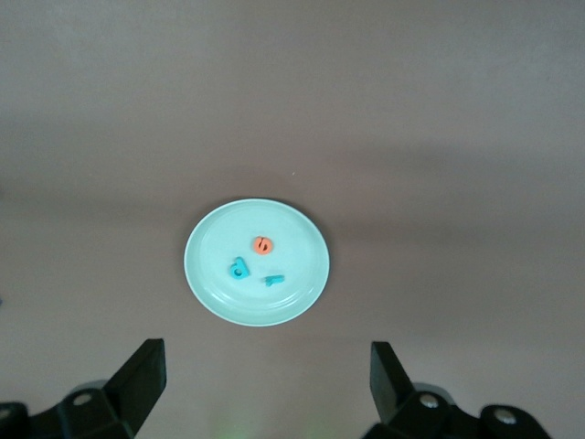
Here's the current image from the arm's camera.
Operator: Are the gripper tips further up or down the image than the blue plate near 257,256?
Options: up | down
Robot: down
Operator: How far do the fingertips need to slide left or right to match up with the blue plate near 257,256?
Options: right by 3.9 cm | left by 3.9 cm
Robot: left by 3.9 cm
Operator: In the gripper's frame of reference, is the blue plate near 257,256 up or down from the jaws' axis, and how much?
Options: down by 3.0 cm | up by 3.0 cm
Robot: down by 3.0 cm
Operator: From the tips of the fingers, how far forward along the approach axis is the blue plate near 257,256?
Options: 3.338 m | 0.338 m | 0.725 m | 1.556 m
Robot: 0.338 m
